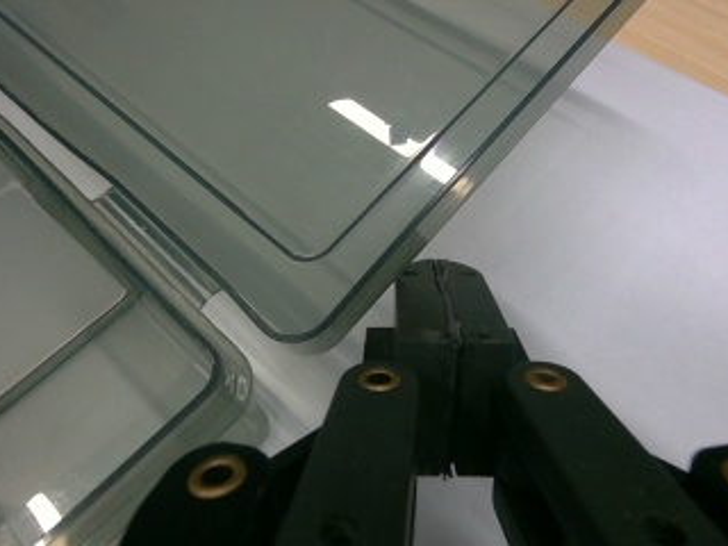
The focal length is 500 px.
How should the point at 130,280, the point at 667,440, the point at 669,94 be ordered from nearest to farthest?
the point at 667,440
the point at 130,280
the point at 669,94

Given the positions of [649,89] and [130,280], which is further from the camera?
[649,89]

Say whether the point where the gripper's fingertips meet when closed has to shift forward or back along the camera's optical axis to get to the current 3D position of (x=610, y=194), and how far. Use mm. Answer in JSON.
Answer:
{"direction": "forward", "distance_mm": 20}

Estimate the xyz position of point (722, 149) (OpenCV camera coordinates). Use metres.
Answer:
(0.104, -0.036, 0.137)

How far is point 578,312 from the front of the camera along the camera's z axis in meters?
0.12

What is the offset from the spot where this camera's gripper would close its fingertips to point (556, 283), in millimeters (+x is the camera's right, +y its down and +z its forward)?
(32, -4, 8)

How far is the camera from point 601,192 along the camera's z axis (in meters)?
0.13

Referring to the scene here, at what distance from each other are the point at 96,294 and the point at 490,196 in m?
0.10

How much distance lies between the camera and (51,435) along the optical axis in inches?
4.22

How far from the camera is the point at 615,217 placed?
12.8cm

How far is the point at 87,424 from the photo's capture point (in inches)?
4.25

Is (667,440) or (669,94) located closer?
(667,440)

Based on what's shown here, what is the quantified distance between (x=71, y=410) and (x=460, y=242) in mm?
97

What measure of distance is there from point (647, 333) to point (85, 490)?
0.414 feet

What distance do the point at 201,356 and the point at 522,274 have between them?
7.9 centimetres

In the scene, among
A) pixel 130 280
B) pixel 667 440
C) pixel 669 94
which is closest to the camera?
pixel 667 440

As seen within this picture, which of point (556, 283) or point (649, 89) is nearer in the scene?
point (556, 283)

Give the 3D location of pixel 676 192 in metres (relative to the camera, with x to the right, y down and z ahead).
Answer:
(0.086, -0.022, 0.131)

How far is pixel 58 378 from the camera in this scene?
11.3 centimetres

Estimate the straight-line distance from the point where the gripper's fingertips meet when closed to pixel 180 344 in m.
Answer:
0.06

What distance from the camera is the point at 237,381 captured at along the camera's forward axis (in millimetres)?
111

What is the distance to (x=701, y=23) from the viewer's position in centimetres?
19.8

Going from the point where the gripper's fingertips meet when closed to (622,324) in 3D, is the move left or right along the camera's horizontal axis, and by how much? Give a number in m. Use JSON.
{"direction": "right", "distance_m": 0.046}

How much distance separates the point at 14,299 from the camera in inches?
4.88

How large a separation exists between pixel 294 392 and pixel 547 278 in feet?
0.22

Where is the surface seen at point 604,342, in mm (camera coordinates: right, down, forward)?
(56, 16, 112)

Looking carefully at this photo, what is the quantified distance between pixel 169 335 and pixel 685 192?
0.14 meters
